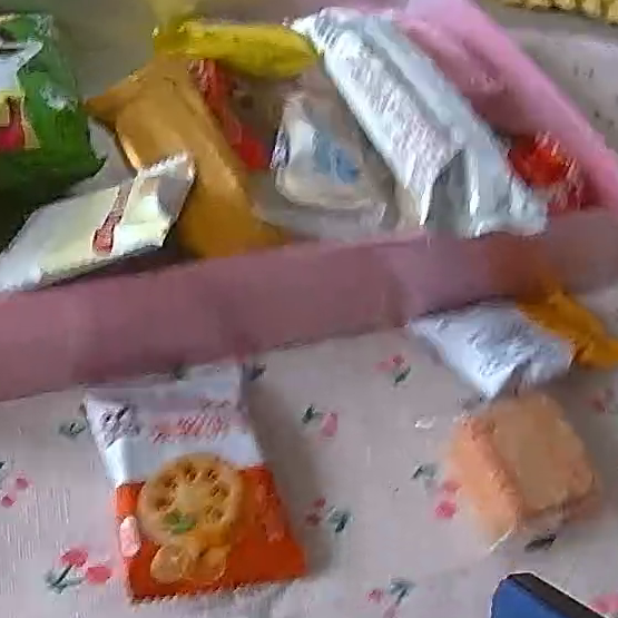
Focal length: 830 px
Operator: If this photo were rotated 90 degrees counterclockwise, would the orange cracker packet at pixel (203, 512) end up above or below the silver-and-yellow packet at pixel (509, 340)?
Options: below | above
Robot: below
Operator: Were the photo printed and hung upside down on a wall, which of the orange cracker packet at pixel (203, 512) or the silver-and-yellow packet at pixel (509, 340) would be seen nearer the floor?
Options: the orange cracker packet | the silver-and-yellow packet
Robot: the silver-and-yellow packet
Operator: With x counting up from the image's left edge, would assigning the orange cracker packet at pixel (203, 512)'s x to the silver-and-yellow packet at pixel (509, 340) by mistake give an x that is too large or too small?
Options: too small | too large
Robot: too small
Operator: Taking image rows numbered from the top, is the row of the silver-and-yellow packet at pixel (509, 340) minus the row of the orange cracker packet at pixel (203, 512) negative or positive?
Options: positive | negative
Robot: negative
